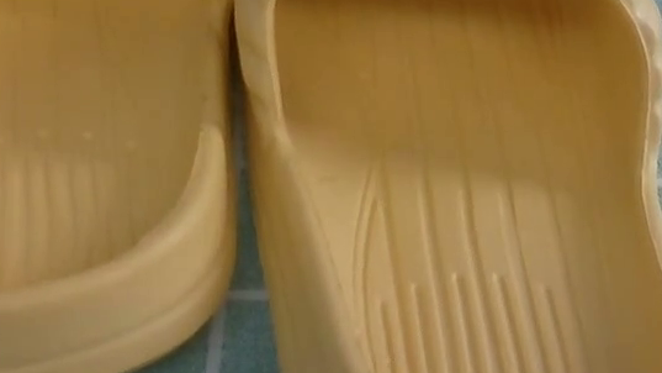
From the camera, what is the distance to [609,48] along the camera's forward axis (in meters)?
0.26

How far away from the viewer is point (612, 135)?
0.836 feet

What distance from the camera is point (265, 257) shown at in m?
0.24

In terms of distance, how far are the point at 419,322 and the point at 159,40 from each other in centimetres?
10.1

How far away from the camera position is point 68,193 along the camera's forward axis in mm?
243

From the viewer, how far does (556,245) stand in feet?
0.79

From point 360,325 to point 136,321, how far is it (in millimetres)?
43

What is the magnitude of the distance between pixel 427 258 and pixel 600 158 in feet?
0.17

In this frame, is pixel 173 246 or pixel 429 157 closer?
pixel 173 246

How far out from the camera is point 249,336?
0.24 m

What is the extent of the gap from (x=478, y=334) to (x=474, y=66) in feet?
0.27

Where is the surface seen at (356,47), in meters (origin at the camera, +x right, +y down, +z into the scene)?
(0.007, -0.035, 0.282)

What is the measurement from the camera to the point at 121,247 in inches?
9.04

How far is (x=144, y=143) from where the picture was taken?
0.824 ft

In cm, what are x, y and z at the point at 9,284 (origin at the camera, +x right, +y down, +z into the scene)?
(-6.2, 1.9, 22.6)

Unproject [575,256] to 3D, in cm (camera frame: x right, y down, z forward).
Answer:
(5.3, 1.5, 23.9)

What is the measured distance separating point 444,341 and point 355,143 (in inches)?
2.24

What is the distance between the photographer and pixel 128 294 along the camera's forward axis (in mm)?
211

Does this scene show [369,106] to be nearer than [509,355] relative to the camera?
No

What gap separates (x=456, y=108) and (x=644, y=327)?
76 millimetres
